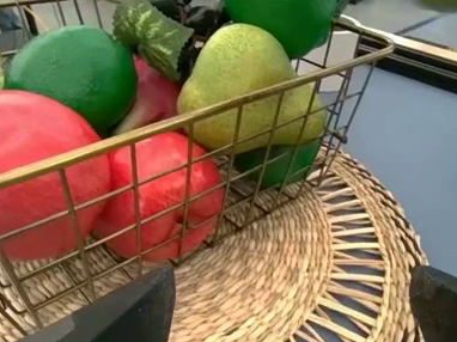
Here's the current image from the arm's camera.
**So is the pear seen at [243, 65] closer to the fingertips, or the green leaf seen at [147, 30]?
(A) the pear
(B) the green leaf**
A

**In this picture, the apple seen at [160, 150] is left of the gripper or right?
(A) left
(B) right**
A

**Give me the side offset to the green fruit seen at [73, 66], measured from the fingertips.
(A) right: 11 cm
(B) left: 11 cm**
B

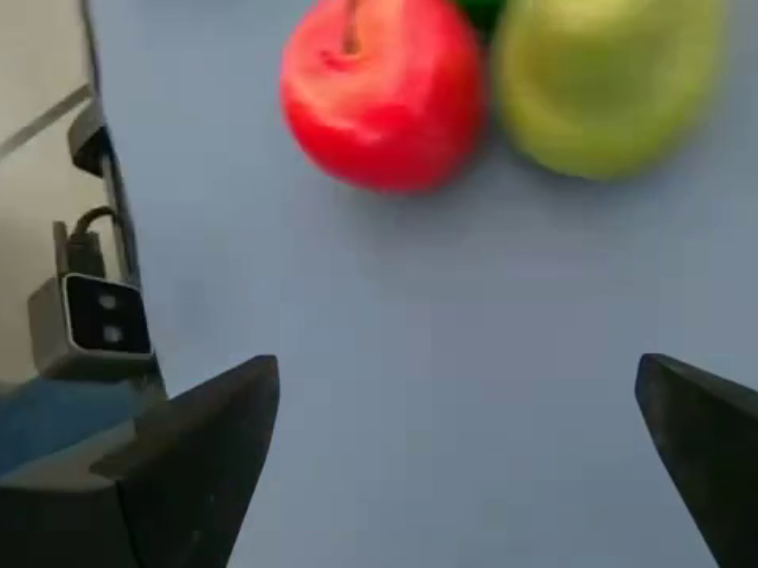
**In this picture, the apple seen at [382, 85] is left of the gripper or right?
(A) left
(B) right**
A

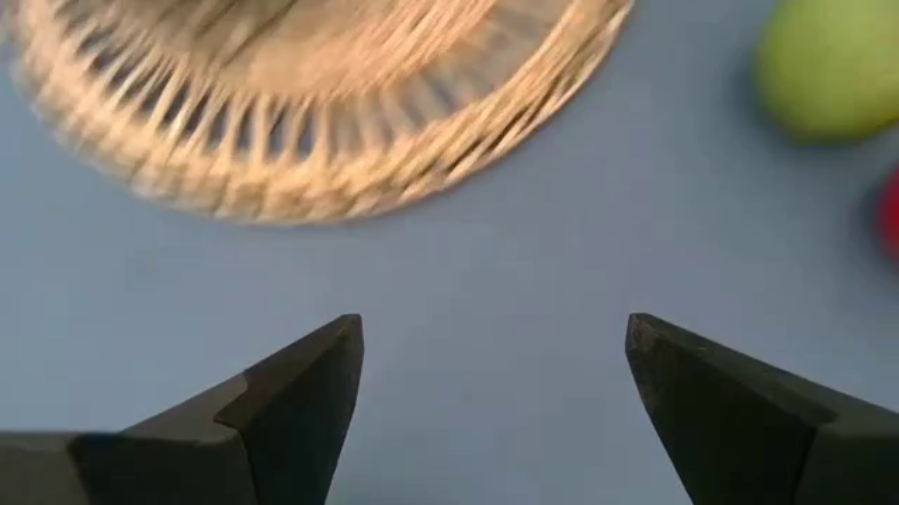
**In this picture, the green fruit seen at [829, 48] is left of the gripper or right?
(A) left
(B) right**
B

